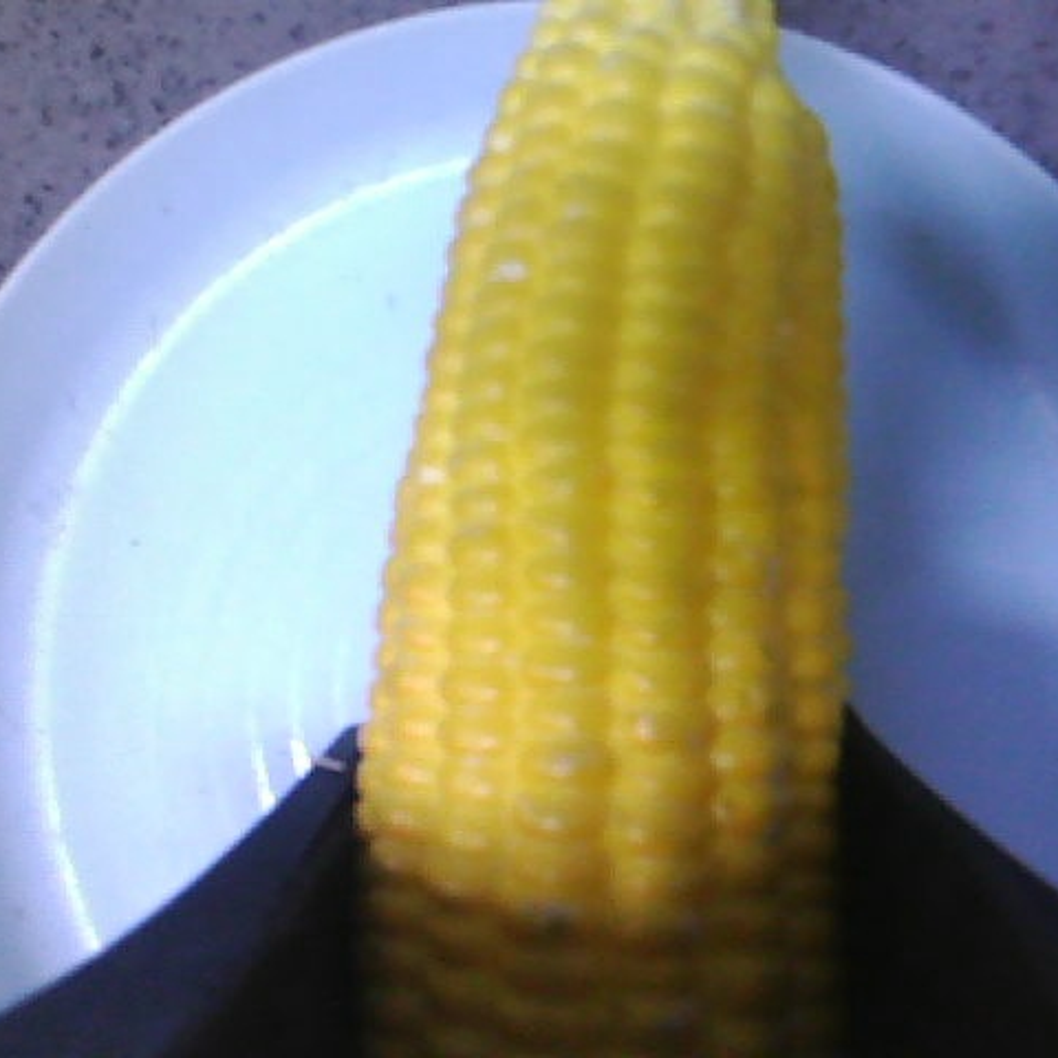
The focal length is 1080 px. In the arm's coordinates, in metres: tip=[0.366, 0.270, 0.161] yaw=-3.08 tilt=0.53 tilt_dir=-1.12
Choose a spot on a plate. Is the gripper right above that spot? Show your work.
Plate: pixel (133, 552)
Going straight down, the gripper lands at: (607, 801)
Gap right in the image: about -0.078 m
Gap up in the image: about 0.033 m
Image right, in the arm's axes = (cos(yaw), sin(yaw)) = (cos(-3.08), sin(-3.08)) = (-0.998, -0.062)
Image up, in the arm's axes = (-sin(yaw), cos(yaw)) = (0.062, -0.998)
Move = gap right * image right + gap up * image up = -0.078 * (-0.998, -0.062) + 0.033 * (0.062, -0.998) = (0.080, -0.028) m
New position = tip + move = (0.366, 0.270) + (0.080, -0.028) = (0.446, 0.242) m
Length of the move = sqrt(0.080^2 + (-0.028)^2) = 0.085 m
Lined up (within 0.02 m)? 0.085 >= 0.02, so no
